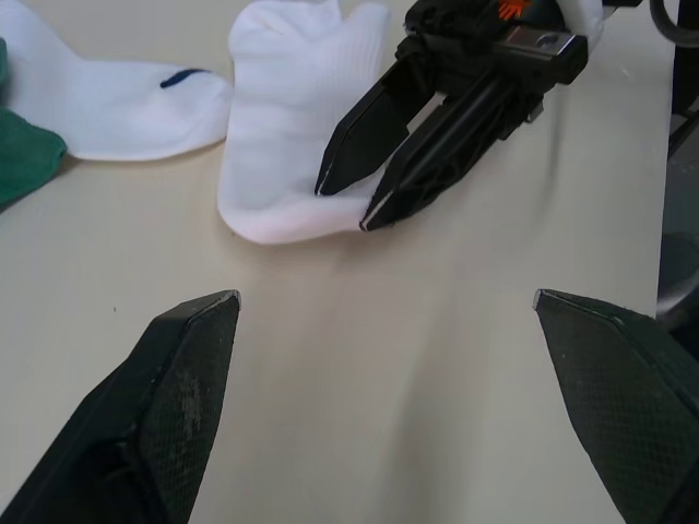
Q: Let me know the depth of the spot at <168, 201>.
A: 7.6 in.
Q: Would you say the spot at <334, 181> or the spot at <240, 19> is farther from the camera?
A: The spot at <240, 19>.
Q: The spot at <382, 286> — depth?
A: 7.0 in.
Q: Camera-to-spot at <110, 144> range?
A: 7.9 in.
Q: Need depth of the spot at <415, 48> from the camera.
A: 7.2 in.
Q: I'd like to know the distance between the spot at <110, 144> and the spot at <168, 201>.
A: 1.7 in.
